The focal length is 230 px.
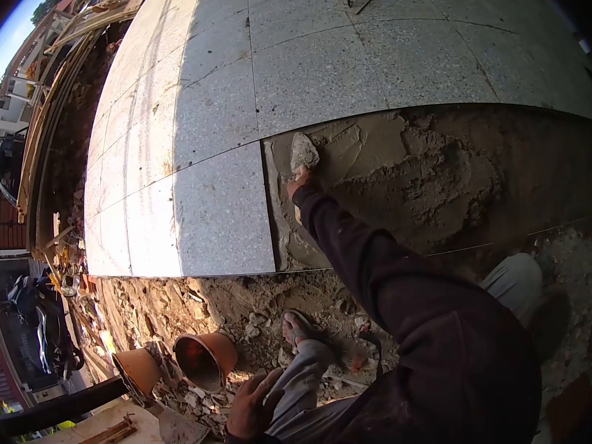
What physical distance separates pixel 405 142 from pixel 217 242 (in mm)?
643

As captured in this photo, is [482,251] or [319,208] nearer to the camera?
[319,208]

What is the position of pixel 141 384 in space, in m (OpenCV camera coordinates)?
(-0.807, 0.849, 0.748)

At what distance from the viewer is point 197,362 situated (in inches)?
28.59

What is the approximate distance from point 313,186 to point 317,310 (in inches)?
16.56

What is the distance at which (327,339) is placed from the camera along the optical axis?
2.188 feet

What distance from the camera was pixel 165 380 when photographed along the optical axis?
94.1 centimetres

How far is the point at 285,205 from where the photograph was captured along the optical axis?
25.11 inches

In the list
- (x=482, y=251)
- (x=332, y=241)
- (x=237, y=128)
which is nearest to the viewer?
(x=332, y=241)

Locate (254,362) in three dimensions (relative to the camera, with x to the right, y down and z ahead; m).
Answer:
(-0.158, 0.540, 0.748)

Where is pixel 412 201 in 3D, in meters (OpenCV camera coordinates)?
(0.302, -0.054, 0.537)

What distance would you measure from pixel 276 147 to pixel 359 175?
259 millimetres

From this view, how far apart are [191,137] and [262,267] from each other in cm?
55.5

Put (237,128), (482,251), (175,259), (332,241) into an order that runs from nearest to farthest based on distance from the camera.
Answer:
(332,241) → (482,251) → (237,128) → (175,259)

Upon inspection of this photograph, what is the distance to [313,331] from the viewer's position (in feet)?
2.191

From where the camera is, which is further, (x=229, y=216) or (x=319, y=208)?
(x=229, y=216)

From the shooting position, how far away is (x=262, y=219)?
2.144 feet

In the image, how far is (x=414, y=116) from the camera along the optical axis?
0.547 metres

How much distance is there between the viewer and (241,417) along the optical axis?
24.6 cm

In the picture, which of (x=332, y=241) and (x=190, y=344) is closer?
(x=332, y=241)

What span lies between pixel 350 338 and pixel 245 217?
0.516 m

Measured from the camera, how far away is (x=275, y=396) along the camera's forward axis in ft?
0.952

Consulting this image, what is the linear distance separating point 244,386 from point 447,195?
0.623 metres
